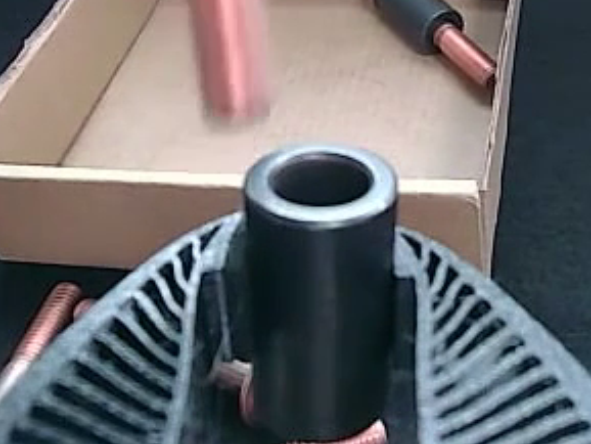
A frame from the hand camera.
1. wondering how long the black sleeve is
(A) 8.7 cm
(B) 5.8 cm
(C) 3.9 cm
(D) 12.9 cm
(C)
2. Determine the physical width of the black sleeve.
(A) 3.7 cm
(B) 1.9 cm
(B)
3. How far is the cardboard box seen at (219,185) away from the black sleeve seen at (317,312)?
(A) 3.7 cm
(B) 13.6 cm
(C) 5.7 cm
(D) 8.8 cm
(B)
